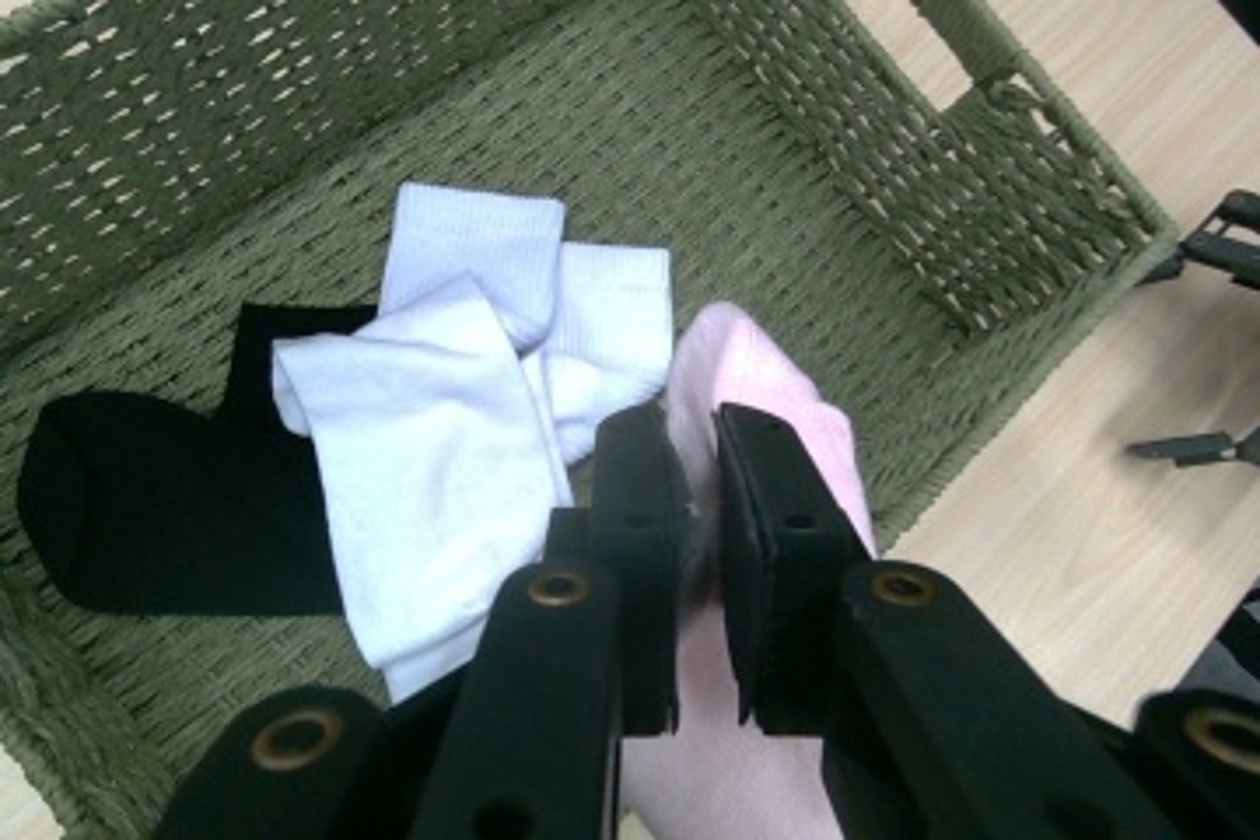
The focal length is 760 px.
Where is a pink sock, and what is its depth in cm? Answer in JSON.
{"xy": [715, 782], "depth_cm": 10.0}
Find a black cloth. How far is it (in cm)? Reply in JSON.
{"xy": [169, 498], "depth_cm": 26.9}
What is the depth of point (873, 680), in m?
0.064
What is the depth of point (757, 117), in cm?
36.4
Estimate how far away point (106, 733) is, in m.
0.245
